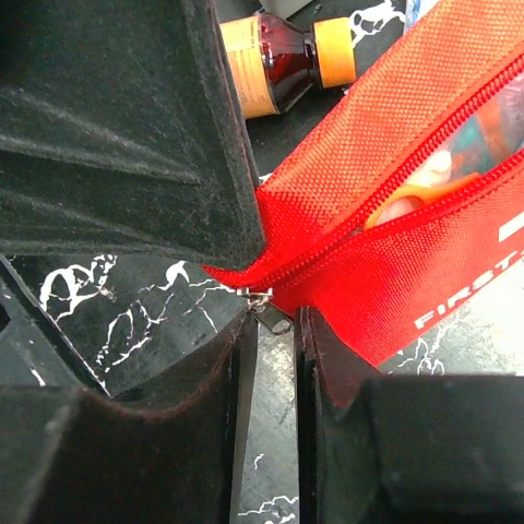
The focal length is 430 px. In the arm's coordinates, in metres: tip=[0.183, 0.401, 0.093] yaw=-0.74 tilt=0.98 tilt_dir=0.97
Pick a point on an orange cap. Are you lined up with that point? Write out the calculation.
Orange cap: at (333, 33)
Spot straight below the gripper: (275, 314)
Error right in the picture ≈ 0.018 m
Error up in the picture ≈ 0.123 m
Picture right, in the arm's axes = (cos(yaw), sin(yaw)) = (cos(-0.74), sin(-0.74)) = (0.738, -0.674)
Picture up, in the arm's axes = (-sin(yaw), cos(yaw)) = (0.674, 0.738)
Move = error right · picture right + error up · picture up = 0.018 · (0.738, -0.674) + 0.123 · (0.674, 0.738) = (0.096, 0.079) m
New position = tip + move = (0.183, 0.401) + (0.096, 0.079) = (0.279, 0.480) m
Distance to move = √(0.096² + 0.079²) = 0.124 m
Lined up (within 0.02 m)? 0.124 ≥ 0.02, so no
